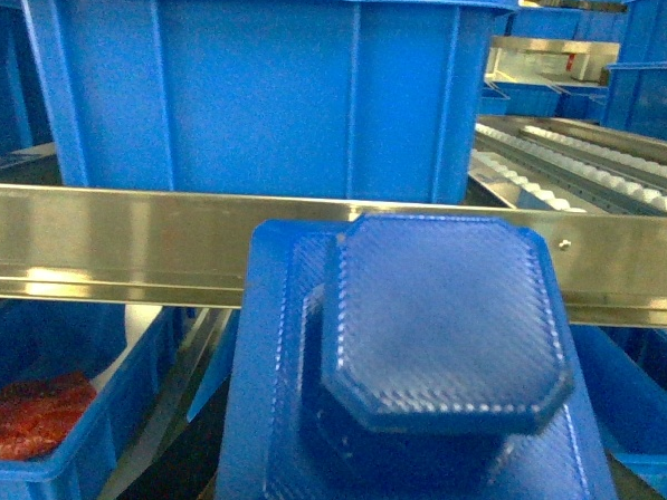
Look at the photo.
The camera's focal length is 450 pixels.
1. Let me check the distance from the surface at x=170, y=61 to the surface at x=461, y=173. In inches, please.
8.8
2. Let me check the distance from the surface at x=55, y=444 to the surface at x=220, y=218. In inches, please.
25.7
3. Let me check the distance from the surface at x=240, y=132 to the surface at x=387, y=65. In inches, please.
4.5
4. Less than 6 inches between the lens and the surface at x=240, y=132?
No.
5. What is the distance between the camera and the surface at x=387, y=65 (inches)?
12.1
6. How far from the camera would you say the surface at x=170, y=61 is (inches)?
12.2
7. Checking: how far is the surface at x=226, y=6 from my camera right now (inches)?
11.6
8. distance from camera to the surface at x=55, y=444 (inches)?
29.1
